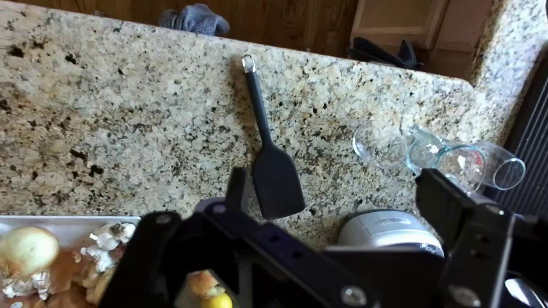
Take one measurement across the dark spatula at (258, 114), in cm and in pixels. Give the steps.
Physical size ≈ 33.5 cm
Opposite edges: (243, 56), (285, 216)
Size in the image = √((285 − 243)² + (216 − 56)²) = 165 px
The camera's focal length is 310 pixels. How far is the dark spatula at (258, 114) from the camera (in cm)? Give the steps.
Distance = focal length × physical size ÷ size in the image = 310 × 33.5 ÷ 165 = 62.9 cm
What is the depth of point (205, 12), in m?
0.672
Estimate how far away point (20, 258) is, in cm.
53.2
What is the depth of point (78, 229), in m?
0.606
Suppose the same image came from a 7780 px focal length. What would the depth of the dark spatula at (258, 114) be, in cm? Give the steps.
Distance = focal length × physical size ÷ size in the image = 7780 × 33.5 ÷ 165 = 1579.6 cm
